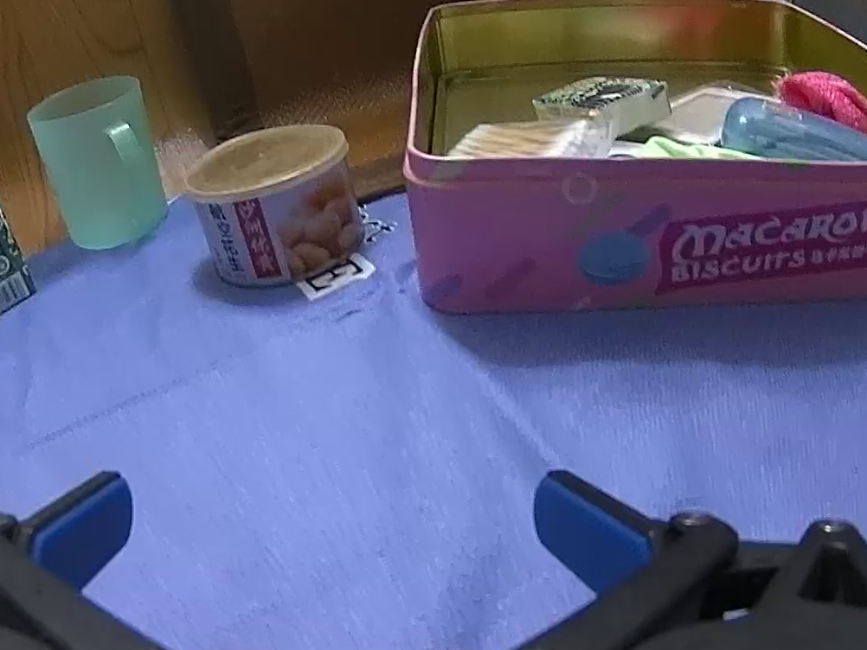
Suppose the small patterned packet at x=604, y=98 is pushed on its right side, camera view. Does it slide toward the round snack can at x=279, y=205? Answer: yes
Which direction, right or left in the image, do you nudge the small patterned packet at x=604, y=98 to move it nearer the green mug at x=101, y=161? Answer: left
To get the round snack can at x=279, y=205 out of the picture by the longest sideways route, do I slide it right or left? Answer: right
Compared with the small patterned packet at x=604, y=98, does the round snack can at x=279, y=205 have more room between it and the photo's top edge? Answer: yes
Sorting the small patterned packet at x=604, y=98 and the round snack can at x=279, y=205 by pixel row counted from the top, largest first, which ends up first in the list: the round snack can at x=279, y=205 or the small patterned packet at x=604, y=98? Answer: the round snack can
